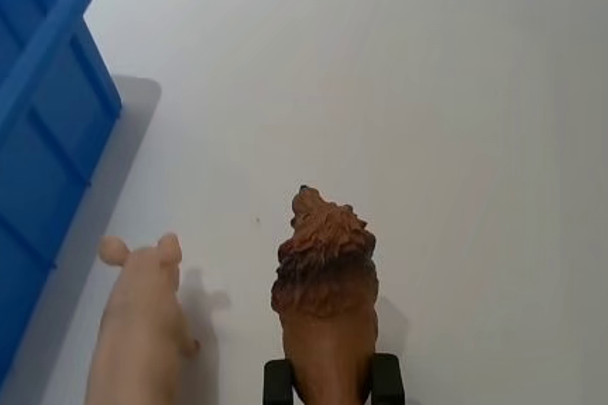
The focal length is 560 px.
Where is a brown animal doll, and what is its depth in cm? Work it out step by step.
Location: (325, 288)
Opposite edges: (282, 337), (375, 337)
Size in pixels = 375 - 282 = 93 px
Actual size ≈ 2.7 cm
Distance = focal length · actual size / size in pixels = 560 · 2.7 / 93 = 16.3 cm
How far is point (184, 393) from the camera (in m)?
0.215
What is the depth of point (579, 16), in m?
0.315
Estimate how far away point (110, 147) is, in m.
0.289
